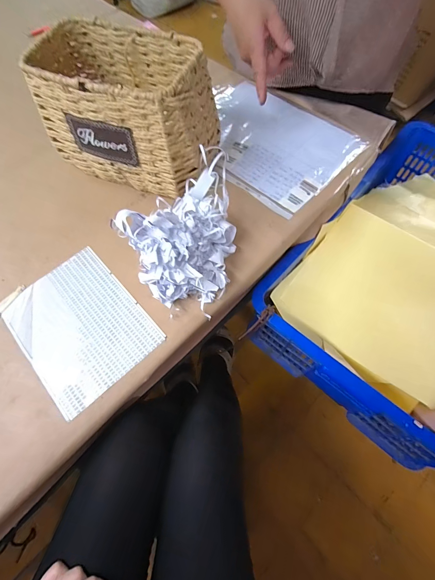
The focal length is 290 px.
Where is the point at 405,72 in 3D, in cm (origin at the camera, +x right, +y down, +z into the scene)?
(84.6, -97.8, 131.5)

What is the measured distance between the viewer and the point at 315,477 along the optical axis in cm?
95.5

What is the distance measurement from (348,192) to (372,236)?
0.117 meters

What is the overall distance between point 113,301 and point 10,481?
237 millimetres

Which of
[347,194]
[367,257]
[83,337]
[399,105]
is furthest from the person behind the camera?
[399,105]

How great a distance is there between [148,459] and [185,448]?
5.0 centimetres

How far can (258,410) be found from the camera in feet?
3.449

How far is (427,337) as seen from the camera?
51.7 centimetres

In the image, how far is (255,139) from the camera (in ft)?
1.782

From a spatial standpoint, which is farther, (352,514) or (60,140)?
(352,514)

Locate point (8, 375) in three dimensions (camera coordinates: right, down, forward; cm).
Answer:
(-27.4, 11.2, 38.4)

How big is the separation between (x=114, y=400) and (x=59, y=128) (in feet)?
1.316

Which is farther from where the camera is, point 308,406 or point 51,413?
point 308,406

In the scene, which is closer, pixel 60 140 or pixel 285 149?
pixel 60 140

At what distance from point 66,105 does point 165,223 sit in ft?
0.768

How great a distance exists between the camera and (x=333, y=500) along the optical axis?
914 millimetres

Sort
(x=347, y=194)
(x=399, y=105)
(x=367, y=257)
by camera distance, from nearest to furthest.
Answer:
(x=347, y=194)
(x=367, y=257)
(x=399, y=105)

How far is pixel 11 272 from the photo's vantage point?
0.449 metres

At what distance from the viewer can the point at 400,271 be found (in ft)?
1.857

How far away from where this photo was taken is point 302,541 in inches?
34.93

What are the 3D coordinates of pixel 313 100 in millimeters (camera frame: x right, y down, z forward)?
(191, -378, 583)

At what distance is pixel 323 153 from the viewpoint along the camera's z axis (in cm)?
51.3

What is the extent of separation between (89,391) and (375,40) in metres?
0.695
